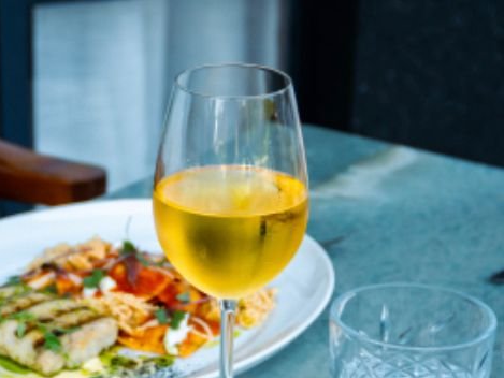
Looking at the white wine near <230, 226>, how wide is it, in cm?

about 8.0 centimeters

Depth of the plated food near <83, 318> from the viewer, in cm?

about 114.4 centimeters

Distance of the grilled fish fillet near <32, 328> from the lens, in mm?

about 1128 millimeters

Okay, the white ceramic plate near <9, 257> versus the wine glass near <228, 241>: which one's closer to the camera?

the wine glass

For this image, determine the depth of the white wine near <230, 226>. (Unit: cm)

about 98.0 centimeters

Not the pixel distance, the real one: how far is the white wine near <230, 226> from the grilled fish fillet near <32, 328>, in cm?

about 19.4 centimeters

